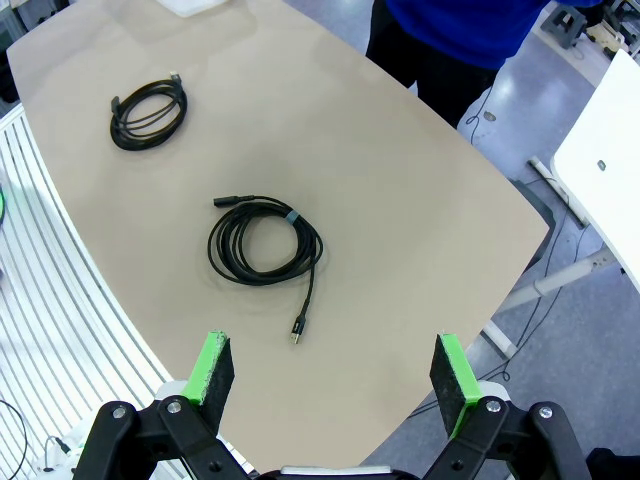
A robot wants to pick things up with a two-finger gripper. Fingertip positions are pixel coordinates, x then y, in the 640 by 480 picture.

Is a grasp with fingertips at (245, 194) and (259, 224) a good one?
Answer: Yes

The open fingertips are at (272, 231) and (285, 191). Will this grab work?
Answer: Yes

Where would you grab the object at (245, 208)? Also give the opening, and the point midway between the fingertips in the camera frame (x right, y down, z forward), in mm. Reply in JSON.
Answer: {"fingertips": [[211, 215], [252, 243]], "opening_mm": 71, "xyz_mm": [-121, -24, 480]}

